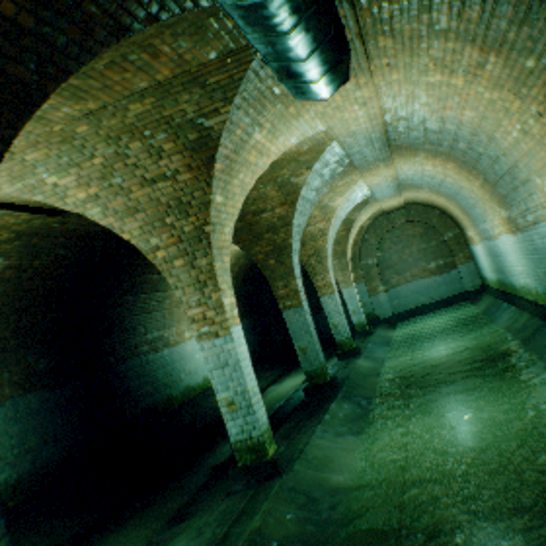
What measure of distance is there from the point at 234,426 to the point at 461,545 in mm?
3195

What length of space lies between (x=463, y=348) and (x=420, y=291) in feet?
37.1

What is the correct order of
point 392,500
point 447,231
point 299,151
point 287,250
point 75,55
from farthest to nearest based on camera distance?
point 447,231 → point 287,250 → point 299,151 → point 392,500 → point 75,55

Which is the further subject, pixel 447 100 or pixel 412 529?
pixel 447 100

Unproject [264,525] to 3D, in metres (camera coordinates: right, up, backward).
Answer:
(-0.09, -2.43, -6.22)

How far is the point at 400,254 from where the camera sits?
27.1 metres

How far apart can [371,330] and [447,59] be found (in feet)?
52.5

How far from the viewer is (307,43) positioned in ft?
12.5

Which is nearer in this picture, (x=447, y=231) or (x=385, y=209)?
(x=385, y=209)

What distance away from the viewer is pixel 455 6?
221 inches

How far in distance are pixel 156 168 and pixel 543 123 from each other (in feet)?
15.0

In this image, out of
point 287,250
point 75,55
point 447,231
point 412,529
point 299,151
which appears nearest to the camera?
point 75,55

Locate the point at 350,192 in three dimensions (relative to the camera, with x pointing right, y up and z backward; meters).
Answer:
(2.04, 2.19, -16.42)

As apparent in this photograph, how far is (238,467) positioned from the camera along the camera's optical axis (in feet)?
25.7

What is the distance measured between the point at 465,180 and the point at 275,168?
6017 mm

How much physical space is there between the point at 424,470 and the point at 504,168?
5696 millimetres

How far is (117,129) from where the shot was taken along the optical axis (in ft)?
21.5

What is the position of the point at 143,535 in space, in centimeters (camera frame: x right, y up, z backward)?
(-181, -363, -896)

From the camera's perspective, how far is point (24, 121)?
383cm

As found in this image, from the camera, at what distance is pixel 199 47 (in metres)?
5.55

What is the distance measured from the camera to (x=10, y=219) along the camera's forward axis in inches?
340

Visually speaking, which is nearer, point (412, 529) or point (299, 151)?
point (412, 529)

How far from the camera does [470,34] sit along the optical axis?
6.14 m
